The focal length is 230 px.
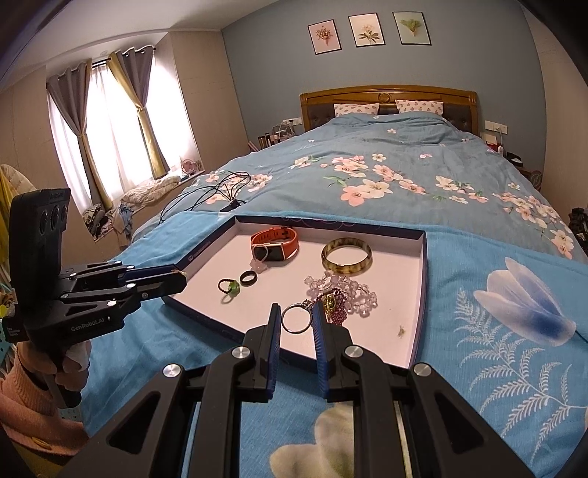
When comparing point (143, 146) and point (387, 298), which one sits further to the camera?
point (143, 146)

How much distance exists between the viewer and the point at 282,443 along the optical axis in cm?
12.1

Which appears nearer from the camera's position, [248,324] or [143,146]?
[248,324]

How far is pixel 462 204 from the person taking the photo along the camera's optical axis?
1.551 feet

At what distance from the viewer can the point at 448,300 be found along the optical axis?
189mm

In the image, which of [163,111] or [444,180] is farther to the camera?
[163,111]

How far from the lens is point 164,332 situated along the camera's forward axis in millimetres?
226

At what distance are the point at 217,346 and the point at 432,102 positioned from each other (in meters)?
2.162

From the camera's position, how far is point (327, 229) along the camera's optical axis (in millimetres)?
304

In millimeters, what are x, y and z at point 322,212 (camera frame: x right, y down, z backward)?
(63, -100, -524)

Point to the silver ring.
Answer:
(296,319)

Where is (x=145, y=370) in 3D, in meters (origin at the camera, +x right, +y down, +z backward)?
(-0.164, 0.126, -0.183)

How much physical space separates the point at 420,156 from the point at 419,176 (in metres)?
0.288

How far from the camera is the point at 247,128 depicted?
103.71 inches

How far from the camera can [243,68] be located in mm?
2054

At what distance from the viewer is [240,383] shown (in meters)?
0.064

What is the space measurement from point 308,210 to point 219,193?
0.535m

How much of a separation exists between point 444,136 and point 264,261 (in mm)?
1646
